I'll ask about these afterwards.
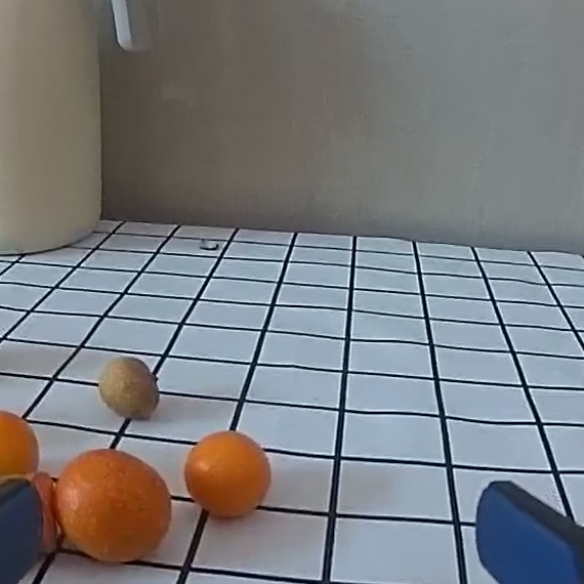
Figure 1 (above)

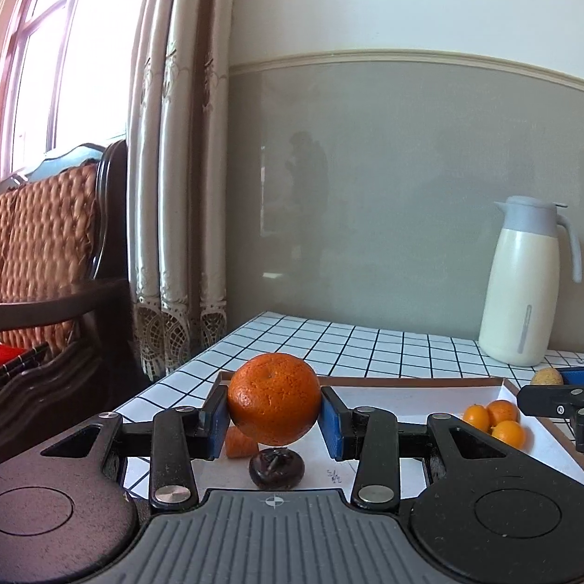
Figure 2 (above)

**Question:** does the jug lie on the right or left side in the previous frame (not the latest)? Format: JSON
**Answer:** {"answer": "left"}

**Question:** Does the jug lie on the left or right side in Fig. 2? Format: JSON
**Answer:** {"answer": "right"}

